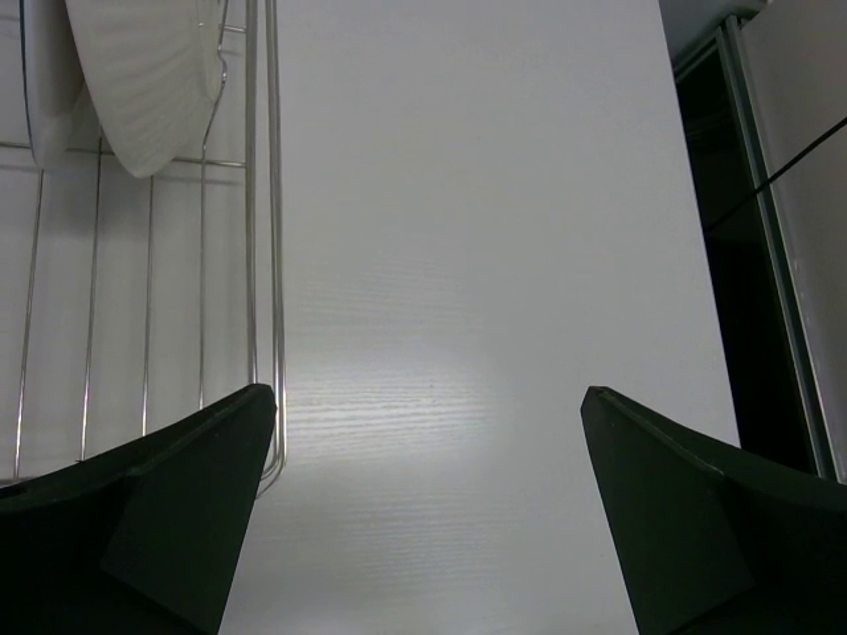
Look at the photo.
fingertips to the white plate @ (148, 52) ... 7.7 inches
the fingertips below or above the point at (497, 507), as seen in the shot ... above
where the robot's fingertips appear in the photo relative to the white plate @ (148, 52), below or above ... below
